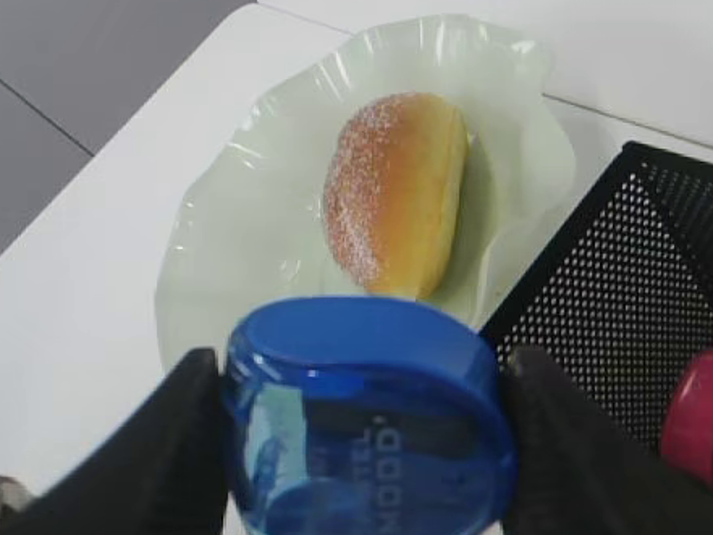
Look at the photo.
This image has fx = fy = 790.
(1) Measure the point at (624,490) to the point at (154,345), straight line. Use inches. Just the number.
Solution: 16.3
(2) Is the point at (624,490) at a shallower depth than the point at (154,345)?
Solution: Yes
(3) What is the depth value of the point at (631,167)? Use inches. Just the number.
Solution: 8.2
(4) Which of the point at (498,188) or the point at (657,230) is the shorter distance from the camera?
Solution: point at (657,230)
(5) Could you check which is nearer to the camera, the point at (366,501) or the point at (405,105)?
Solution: point at (366,501)
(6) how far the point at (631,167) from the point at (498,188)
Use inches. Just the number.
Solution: 6.4
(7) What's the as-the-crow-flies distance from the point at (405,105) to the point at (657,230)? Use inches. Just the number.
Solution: 6.4
